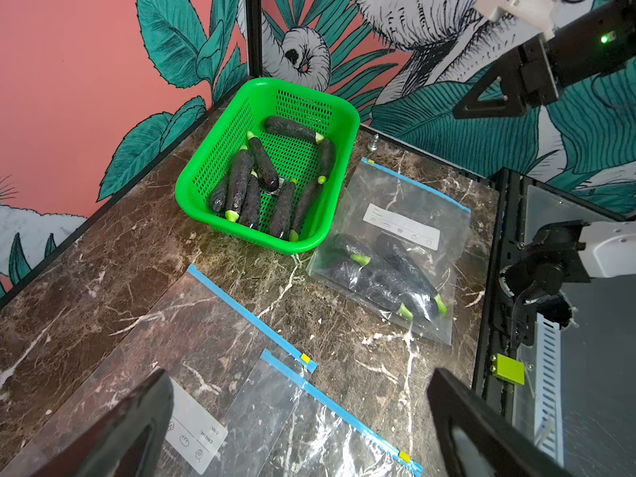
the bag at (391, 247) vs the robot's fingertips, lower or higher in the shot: higher
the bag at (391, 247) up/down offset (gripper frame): down 158 mm
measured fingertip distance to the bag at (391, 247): 431 mm
